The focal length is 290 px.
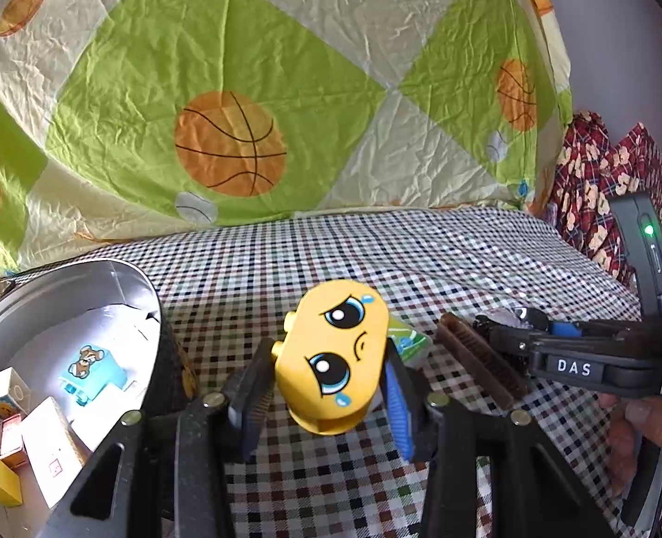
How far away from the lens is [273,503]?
111 millimetres

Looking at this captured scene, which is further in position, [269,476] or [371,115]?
[371,115]

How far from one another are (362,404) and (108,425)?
17.5cm

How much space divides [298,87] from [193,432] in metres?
0.393

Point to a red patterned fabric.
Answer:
(604, 179)

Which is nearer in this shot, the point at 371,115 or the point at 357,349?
the point at 357,349

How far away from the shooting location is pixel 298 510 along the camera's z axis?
0.108 meters

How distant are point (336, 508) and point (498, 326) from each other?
167 millimetres

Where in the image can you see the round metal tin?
(32, 281)

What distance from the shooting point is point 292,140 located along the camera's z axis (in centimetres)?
36.6

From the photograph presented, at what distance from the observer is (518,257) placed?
1.139ft

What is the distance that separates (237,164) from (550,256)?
19.81 inches

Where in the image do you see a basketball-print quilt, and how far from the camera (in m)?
(232, 142), 0.341 m

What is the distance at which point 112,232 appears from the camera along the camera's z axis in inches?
14.08

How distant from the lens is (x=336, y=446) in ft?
0.477

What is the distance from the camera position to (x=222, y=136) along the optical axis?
1.087ft

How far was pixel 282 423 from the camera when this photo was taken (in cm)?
15.8

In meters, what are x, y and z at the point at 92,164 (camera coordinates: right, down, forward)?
(-0.345, -0.154, 0.283)

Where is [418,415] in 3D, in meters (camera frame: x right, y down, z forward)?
(0.025, 0.042, 0.071)

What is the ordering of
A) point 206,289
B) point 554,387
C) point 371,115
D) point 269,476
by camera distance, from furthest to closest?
1. point 371,115
2. point 206,289
3. point 554,387
4. point 269,476

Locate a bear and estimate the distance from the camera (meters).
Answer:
[92,370], 0.130 meters
